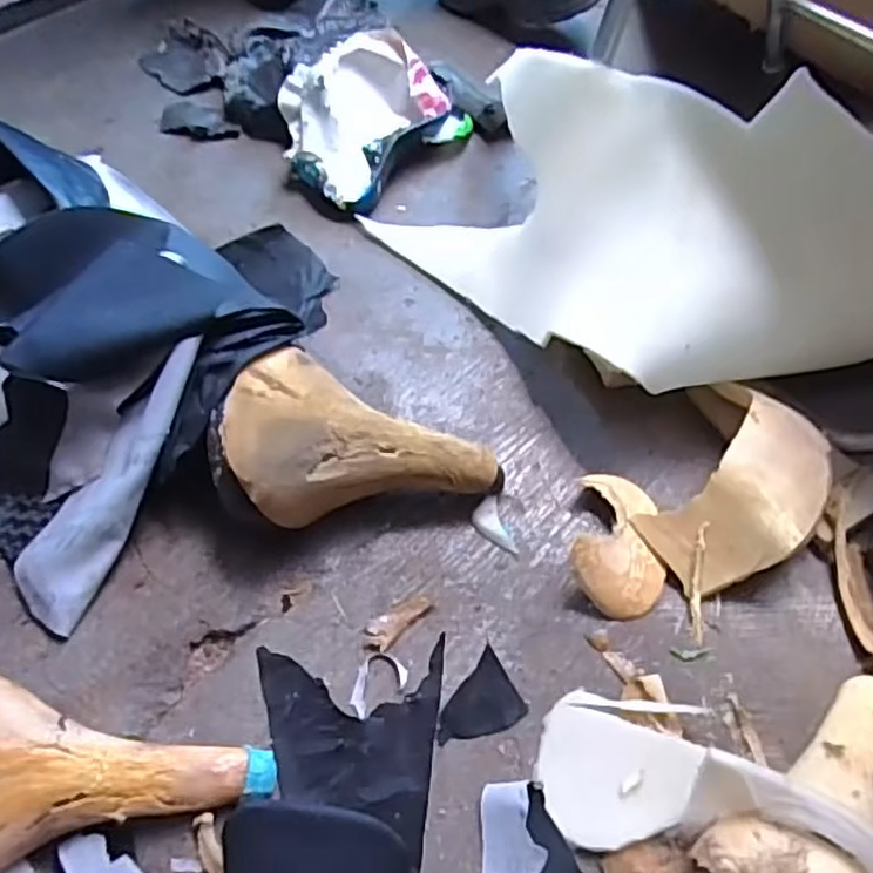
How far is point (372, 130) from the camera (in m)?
0.854
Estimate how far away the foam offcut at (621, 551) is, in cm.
63.0
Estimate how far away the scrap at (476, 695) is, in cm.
58.1
